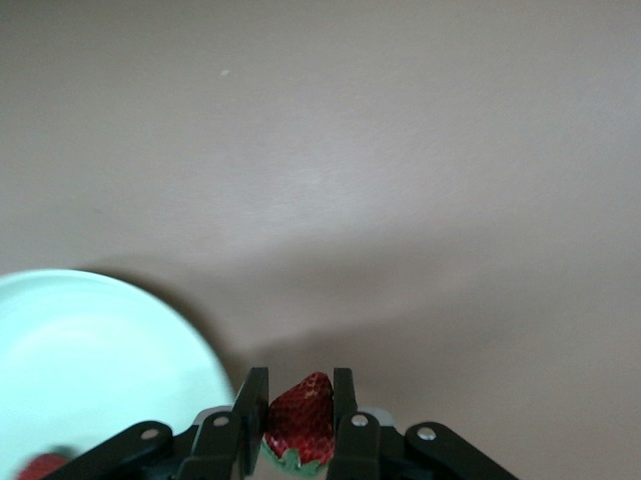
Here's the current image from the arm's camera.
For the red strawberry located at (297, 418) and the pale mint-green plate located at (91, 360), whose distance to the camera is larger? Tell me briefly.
Farther: the pale mint-green plate
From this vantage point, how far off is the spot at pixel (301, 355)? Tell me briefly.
0.242m.
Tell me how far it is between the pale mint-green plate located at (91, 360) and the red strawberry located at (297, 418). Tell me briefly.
approx 0.162m
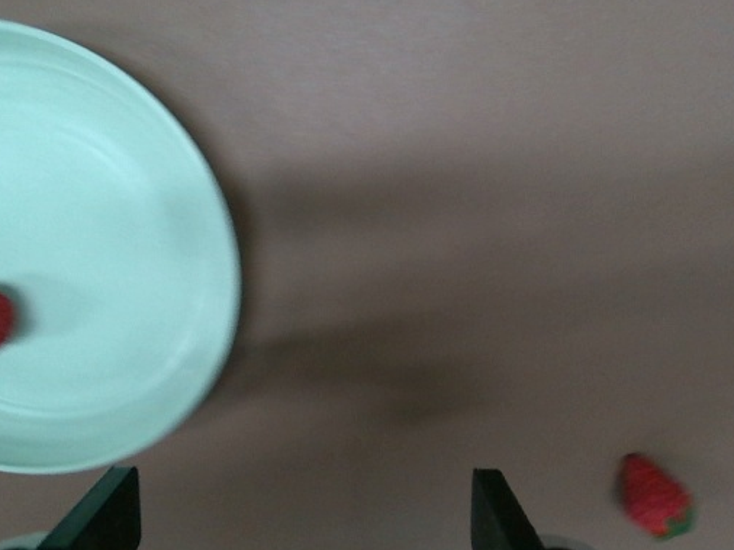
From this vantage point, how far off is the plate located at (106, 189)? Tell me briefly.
0.243m.
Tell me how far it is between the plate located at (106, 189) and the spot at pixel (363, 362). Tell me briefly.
approx 0.142m
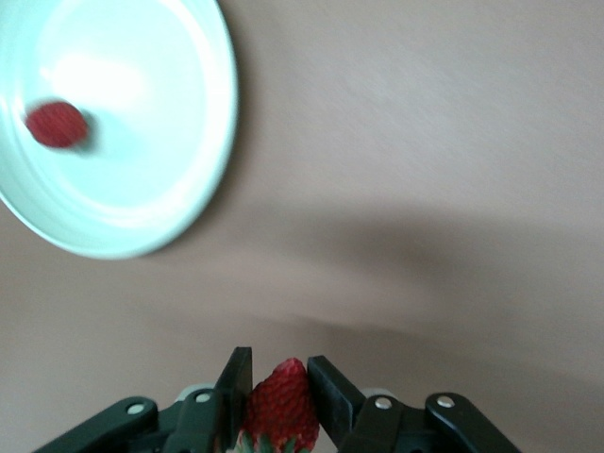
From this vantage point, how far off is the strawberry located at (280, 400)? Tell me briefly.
0.130m.
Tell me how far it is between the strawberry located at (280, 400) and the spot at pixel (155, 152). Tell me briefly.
approx 0.173m
